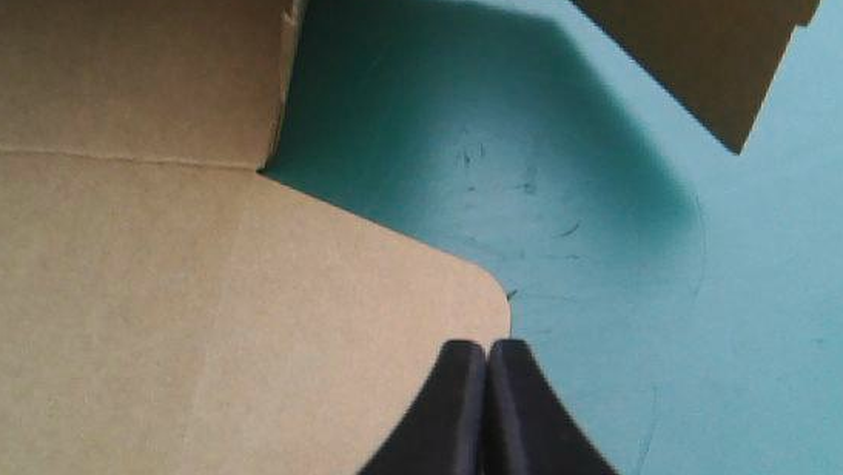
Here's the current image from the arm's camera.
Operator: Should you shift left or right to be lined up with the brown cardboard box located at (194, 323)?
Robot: left
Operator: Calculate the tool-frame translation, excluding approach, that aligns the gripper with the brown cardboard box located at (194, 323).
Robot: 0.086 metres to the left; 0.044 metres down
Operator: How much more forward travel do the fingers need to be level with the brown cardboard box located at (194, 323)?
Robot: 0.098 metres
